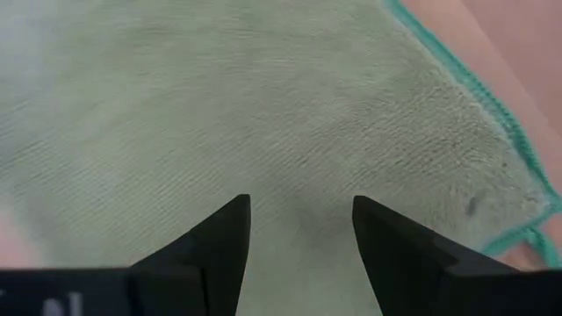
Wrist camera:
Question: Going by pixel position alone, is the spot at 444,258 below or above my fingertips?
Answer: Below.

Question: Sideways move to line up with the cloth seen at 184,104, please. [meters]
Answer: Left 0.054 m.

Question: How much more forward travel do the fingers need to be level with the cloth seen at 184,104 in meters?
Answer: 0.034 m.

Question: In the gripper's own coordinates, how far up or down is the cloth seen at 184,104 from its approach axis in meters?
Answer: Up 0.033 m.

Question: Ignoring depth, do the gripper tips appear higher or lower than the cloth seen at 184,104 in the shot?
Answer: Lower.

